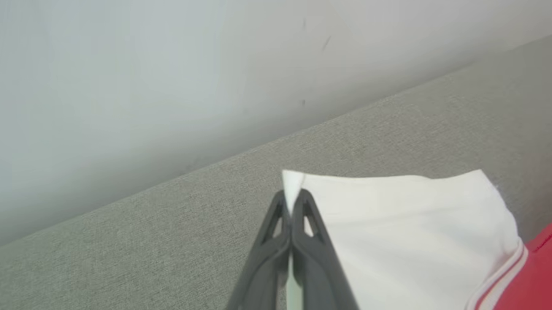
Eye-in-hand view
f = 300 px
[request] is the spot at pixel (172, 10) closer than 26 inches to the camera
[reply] Yes
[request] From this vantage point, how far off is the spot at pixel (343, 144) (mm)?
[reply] 313 millimeters or so.
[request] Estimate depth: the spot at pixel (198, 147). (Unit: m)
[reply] Roughly 0.415 meters.
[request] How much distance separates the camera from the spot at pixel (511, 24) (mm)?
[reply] The camera is 568 millimeters from the spot at pixel (511, 24).
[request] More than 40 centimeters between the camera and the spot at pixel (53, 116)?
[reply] No
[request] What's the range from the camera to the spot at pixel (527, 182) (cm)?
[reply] The camera is 27.1 centimeters from the spot at pixel (527, 182).
